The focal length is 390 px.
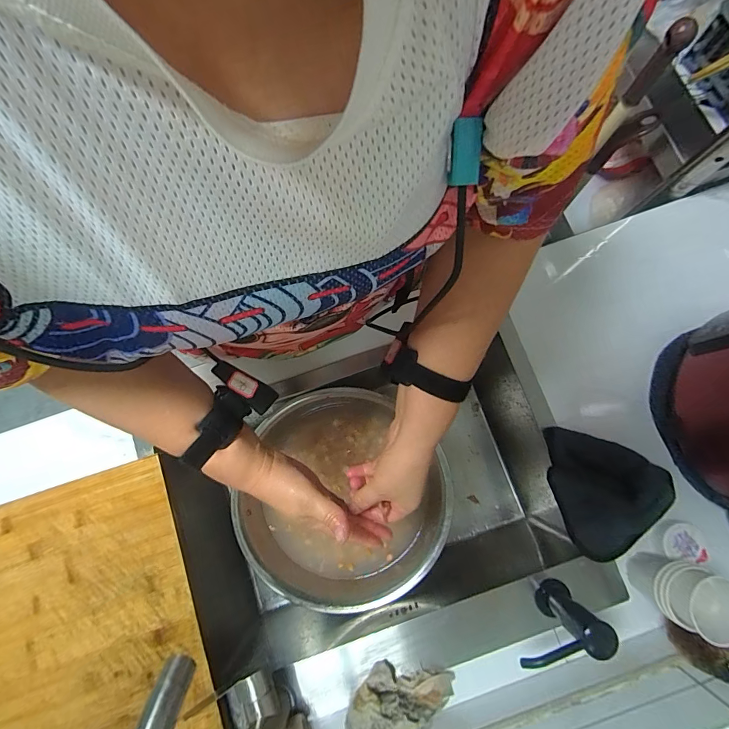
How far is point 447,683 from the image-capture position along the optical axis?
0.506 meters

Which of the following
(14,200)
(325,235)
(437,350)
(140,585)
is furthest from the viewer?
(140,585)

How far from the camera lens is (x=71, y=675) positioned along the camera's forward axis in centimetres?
49.5

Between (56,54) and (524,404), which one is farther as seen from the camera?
(524,404)

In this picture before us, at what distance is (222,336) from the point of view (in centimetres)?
24.0

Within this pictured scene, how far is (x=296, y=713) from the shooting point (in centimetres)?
49.1

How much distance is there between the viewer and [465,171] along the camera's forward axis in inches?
8.54

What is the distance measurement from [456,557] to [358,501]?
413mm

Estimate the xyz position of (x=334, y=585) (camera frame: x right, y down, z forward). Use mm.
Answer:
(-52, 384, 676)

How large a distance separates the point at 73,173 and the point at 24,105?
2.2cm

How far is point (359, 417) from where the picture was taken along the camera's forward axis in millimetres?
697

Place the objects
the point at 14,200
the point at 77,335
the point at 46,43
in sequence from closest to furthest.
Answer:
the point at 46,43, the point at 14,200, the point at 77,335

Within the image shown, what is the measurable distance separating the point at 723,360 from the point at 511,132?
45.6 cm

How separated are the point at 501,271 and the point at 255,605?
2.270 ft

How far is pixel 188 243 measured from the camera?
0.584 ft

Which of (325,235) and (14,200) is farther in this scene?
(325,235)

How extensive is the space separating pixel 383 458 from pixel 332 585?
0.412m

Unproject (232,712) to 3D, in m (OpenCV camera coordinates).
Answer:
(-0.172, 0.452, 0.506)

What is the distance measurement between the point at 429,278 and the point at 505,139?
0.164 m

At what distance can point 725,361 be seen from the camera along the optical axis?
454 millimetres

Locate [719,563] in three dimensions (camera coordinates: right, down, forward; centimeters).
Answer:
(47.8, 26.8, 52.3)

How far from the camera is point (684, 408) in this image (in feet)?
1.627
